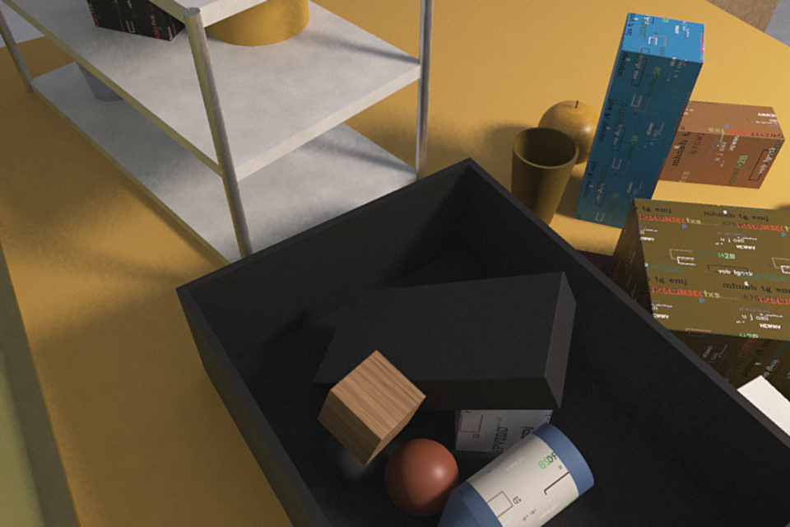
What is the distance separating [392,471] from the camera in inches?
20.67

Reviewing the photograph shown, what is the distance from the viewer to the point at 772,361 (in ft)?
1.895

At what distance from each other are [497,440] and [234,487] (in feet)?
0.724

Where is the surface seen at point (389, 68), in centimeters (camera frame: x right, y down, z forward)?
(-0.5, -19.7, 69.6)

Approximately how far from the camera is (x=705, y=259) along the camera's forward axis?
613 mm

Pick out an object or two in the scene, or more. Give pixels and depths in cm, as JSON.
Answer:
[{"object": "box", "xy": [639, 114], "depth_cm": 66.3}]

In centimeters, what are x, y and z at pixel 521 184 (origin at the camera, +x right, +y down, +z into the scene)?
(13.3, -8.4, 72.4)

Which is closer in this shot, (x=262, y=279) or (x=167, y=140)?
(x=262, y=279)

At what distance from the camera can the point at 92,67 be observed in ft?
2.305

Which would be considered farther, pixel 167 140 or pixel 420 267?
pixel 167 140

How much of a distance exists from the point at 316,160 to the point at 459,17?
417 millimetres

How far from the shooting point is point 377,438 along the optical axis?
464 millimetres

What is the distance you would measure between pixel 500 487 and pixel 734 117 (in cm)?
54.1

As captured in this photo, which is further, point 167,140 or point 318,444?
point 167,140

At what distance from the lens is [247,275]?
58.1 centimetres

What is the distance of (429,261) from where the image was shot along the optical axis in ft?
2.388

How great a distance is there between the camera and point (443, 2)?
1.117 metres

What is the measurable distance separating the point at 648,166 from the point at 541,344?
30.6 centimetres
